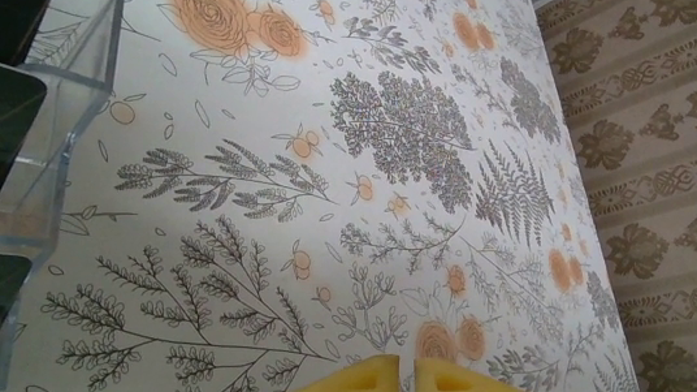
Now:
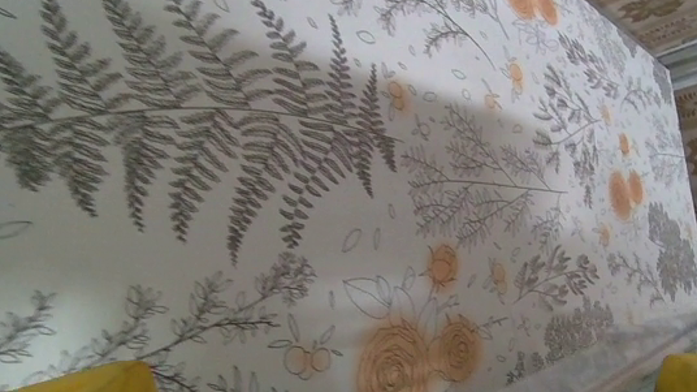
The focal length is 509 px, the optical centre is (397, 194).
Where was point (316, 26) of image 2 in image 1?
out of view
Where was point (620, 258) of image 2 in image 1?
[467, 73]
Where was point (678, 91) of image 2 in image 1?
[540, 6]
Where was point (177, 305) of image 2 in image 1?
out of view
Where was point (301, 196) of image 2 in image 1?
out of view
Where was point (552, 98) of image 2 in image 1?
out of view
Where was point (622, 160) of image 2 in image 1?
[468, 10]
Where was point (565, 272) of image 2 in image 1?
[401, 47]
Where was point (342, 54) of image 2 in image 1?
out of view
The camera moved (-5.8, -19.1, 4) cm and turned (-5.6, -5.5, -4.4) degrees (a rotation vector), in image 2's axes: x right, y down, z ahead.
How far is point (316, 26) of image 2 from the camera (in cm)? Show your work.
In image 1: out of view, so can't triangulate
Depth by eye ≈ 20.7 cm
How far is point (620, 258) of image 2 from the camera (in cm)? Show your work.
In image 1: (467, 73)
Lens distortion: small
Without the rotation = (467, 73) rotated by (5.6, 5.5, 4.4) degrees = (532, 24)
Shift in y = 24 − 258 = -234 px
Pixels from centre = 24 − 194 = -170 px
Depth = (focal length × move down − pixels from centre × move ahead) / shift = (509 × (-19.1) − (-170) × 4) / (-234) = (-9721.9 − (-680)) / (-234) = -9041.9 / (-234) = 38.6 cm
